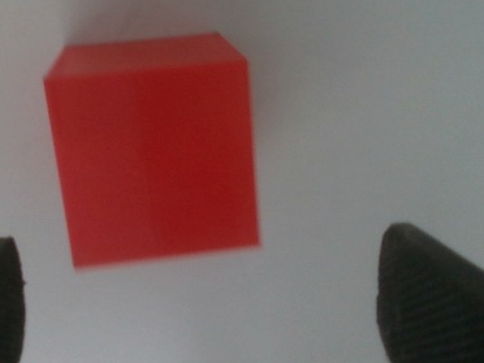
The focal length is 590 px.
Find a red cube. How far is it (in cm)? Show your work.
Pixel: (151, 151)
Edge pixels: (56, 159), (252, 135)
Span in pixels = sqrt((252 - 56)^2 + (159 - 135)^2) = 197 px
True span: about 4.6 cm
Distance from the camera = focal length * true span / span in pixels = 590 * 4.6 / 197 = 13.8 cm
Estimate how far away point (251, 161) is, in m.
0.141
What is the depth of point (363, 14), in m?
0.192
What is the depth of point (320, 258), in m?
0.211
